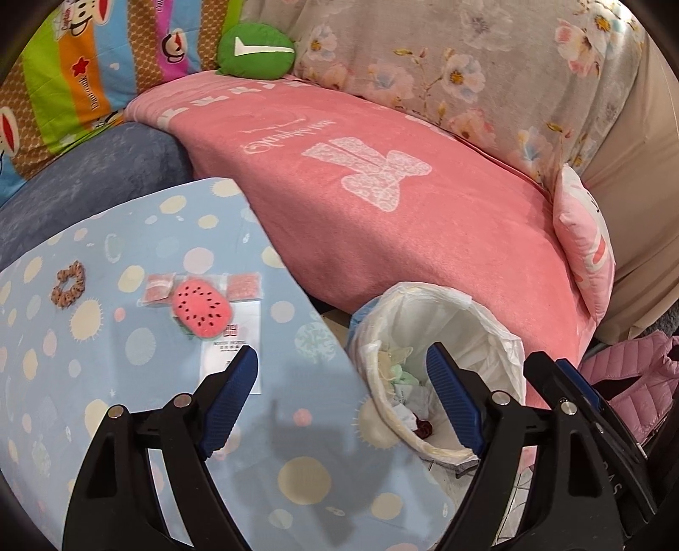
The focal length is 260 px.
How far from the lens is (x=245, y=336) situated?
278 mm

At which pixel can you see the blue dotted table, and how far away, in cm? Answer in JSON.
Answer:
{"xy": [127, 339], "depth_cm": 22.9}

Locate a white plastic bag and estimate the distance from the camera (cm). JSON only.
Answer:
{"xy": [480, 326], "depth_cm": 36.1}

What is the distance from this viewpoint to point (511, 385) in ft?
0.977

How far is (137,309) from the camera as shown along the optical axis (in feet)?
0.837

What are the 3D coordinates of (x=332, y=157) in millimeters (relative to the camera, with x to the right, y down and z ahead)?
(-15, -235, 484)

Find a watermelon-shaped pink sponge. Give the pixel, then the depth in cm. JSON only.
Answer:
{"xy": [202, 308], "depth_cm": 25.4}

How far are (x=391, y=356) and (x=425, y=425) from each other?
0.151 m

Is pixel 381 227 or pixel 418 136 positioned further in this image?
pixel 418 136

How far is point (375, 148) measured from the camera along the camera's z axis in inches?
22.11

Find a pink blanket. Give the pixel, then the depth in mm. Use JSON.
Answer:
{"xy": [382, 204], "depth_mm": 421}

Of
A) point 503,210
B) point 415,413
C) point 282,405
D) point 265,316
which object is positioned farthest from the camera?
point 503,210

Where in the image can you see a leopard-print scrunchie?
[69,283]

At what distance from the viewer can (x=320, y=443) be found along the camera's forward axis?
22.6 centimetres

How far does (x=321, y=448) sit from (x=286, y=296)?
0.613 feet

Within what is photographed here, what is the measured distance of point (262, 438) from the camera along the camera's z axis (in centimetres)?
21.6

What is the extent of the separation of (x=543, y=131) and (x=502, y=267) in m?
0.638

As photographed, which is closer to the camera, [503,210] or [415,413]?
[415,413]

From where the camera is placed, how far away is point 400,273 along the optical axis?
0.413m

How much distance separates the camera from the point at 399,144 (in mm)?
612

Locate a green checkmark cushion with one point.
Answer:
[255,51]

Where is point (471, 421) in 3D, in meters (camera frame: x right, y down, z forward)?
(0.044, 0.049, 0.070)

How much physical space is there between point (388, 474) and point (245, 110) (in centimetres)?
81.5
